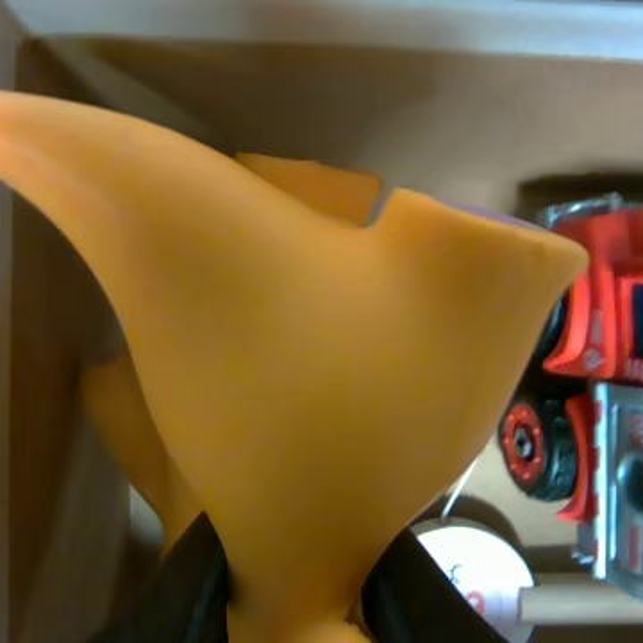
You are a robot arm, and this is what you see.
Prompt: In a straight line, how far is the orange toy near (331, 338) from the fingertips?
Response: 0.041 m

